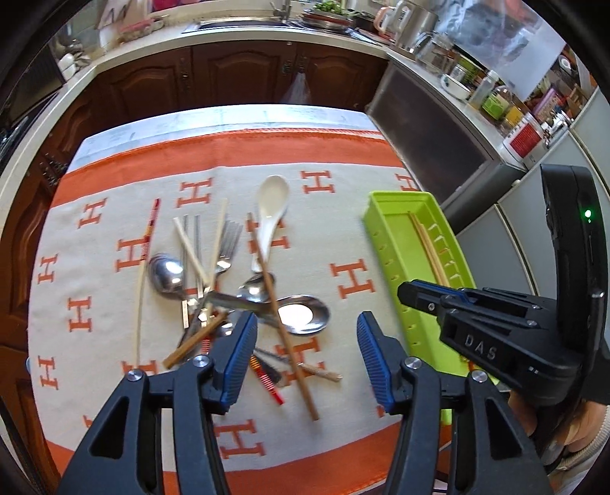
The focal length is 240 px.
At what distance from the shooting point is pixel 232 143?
332 mm

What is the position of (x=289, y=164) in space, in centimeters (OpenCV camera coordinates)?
(-2.1, -14.2, 33.5)

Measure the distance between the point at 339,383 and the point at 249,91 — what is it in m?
0.929

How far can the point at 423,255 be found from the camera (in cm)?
31.2

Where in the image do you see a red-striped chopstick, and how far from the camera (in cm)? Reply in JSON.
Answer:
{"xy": [146, 244], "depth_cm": 23.9}

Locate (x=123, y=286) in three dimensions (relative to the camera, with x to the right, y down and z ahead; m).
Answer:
(-0.209, 0.033, 0.213)

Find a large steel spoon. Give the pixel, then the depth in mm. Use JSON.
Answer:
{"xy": [302, 313], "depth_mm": 243}

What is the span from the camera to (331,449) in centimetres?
18.6

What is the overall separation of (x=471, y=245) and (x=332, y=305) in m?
0.584

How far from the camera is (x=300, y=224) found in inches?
11.56

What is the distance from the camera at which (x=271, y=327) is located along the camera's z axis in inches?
9.21

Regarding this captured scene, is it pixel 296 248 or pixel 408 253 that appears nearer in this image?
pixel 296 248

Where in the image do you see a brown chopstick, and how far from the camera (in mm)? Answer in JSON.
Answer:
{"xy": [286, 342], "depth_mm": 227}

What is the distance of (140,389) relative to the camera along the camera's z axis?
56 millimetres

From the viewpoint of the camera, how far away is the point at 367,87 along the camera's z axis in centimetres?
79.7

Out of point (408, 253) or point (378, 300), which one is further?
point (408, 253)

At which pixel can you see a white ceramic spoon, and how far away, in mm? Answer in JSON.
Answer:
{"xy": [271, 208], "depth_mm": 283}

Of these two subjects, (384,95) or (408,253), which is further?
(384,95)

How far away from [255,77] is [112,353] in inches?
35.37

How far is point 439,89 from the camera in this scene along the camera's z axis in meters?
0.501

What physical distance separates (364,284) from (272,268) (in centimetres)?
11.1
